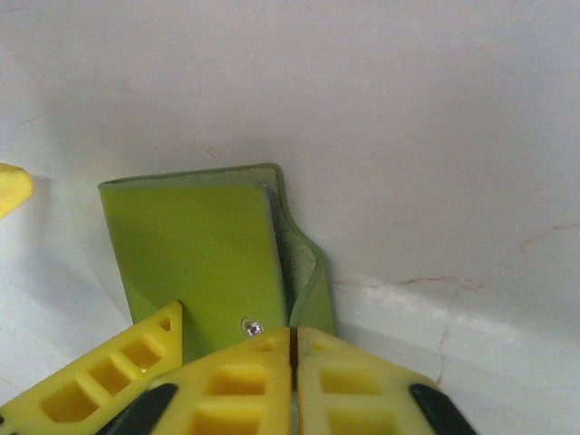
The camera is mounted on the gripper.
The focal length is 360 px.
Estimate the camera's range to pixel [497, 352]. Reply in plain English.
The depth of pixel [497, 352] is 10.2 centimetres.

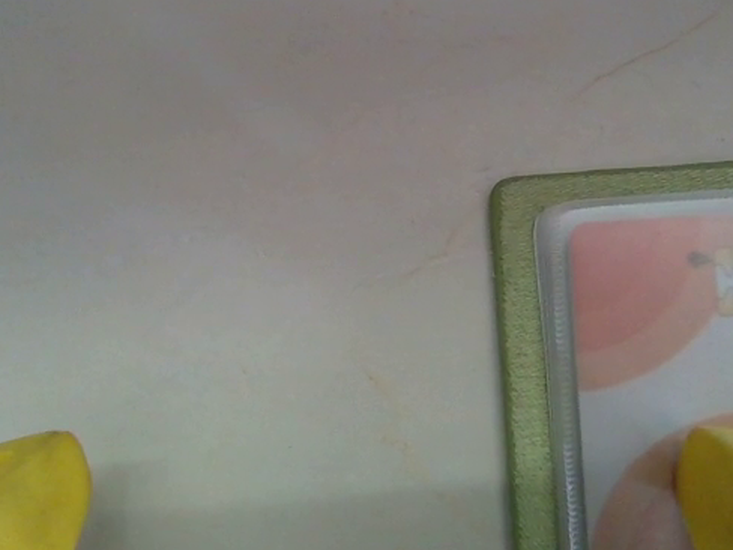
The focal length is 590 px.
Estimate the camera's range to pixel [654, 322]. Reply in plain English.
The depth of pixel [654, 322] is 9.8 centimetres.

